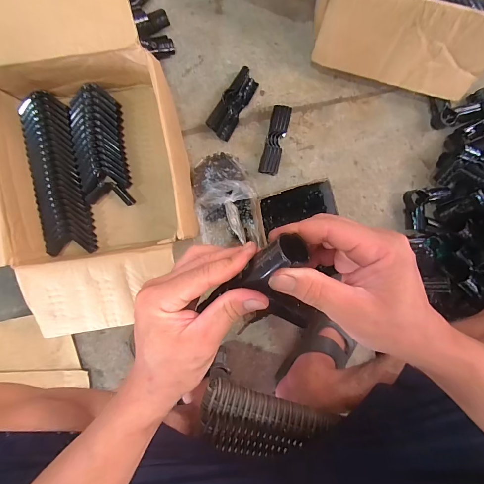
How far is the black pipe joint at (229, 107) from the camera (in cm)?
60.4
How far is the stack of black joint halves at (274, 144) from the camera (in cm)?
60.1
